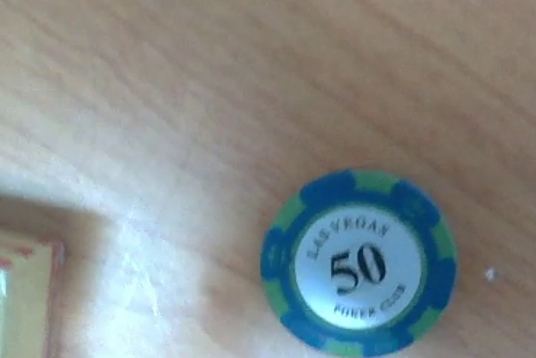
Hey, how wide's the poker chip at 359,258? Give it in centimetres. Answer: 4.0 cm
